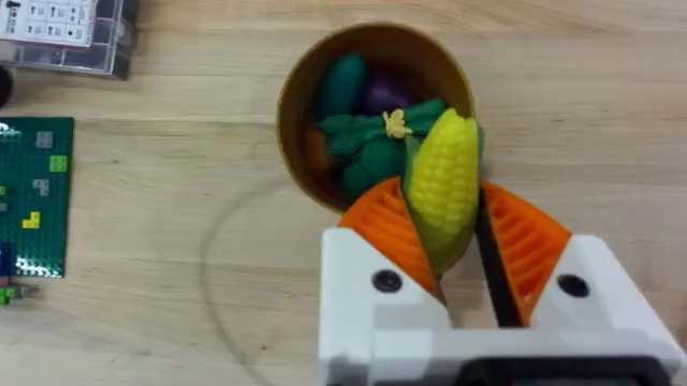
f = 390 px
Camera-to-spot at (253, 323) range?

38.2 centimetres.

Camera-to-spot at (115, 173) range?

38.1 centimetres.

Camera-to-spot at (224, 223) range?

37.6 centimetres.

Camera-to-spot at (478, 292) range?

36.4 centimetres.

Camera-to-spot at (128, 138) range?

37.9 centimetres.

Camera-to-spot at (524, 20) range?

35.0 centimetres.

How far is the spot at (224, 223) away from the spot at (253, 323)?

10.2 centimetres.

